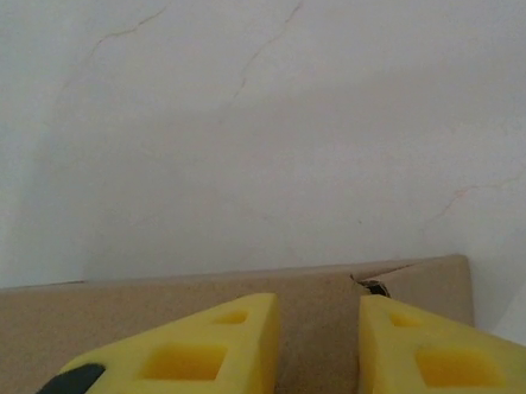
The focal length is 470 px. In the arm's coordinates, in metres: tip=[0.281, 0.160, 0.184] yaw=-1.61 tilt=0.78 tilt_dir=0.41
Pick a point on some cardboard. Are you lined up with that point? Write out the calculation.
Cardboard: pixel (2, 341)
Where the gripper would land if it went straight down: (346, 309)
Error right in the image ≈ -0.138 m
Error up in the image ≈ -0.019 m
Image right, in the arm's axes = (cos(yaw), sin(yaw)) = (cos(-1.61), sin(-1.61)) = (-0.039, -0.999)
Image up, in the arm's axes = (-sin(yaw), cos(yaw)) = (0.999, -0.039)
Move = error right * image right + error up * image up = -0.138 * (-0.039, -0.999) + (-0.019) * (0.999, -0.039) = (-0.014, 0.139) m
Target = tip + move = (0.281, 0.160) + (-0.014, 0.139) = (0.267, 0.299) m
Length of the move = sqrt((-0.014)^2 + 0.139^2) = 0.140 m
Lined up (within 0.02 m)? 0.140 >= 0.02, so no
